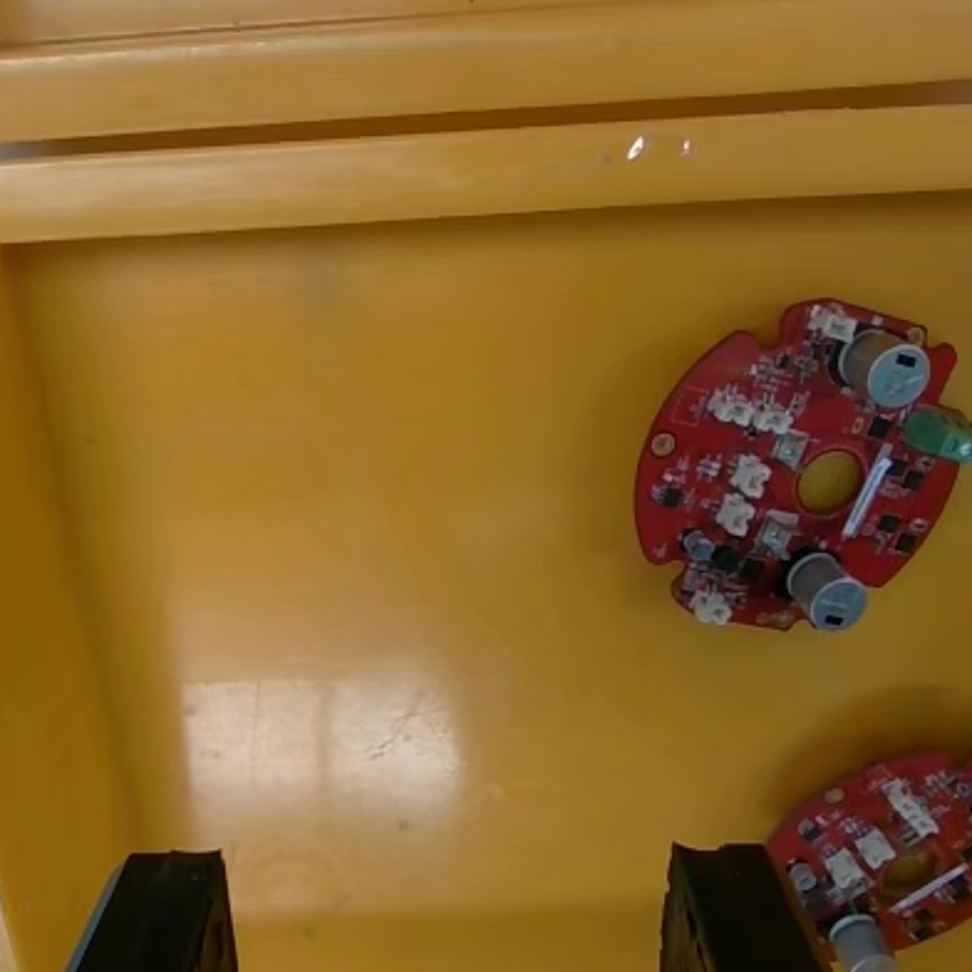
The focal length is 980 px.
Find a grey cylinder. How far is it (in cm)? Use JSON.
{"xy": [886, 370], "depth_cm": 22.9}
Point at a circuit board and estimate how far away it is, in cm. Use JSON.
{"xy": [720, 474], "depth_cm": 25.0}
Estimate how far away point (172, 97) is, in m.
0.17
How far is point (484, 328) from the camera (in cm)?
25.1
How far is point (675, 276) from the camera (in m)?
0.25
